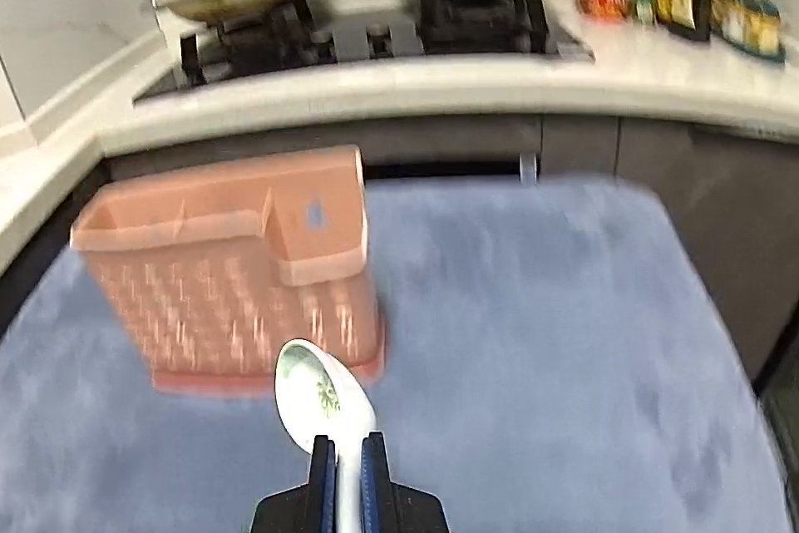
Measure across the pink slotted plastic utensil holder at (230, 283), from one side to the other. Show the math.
True span ≈ 16.7 cm
Opposite edges: (211, 164), (244, 395)
Apparent span = √((244 - 211)² + (395 - 164)²) = 233 px
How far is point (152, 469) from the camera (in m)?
0.339
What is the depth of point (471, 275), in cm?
42.5
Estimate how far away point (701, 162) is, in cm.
63.2
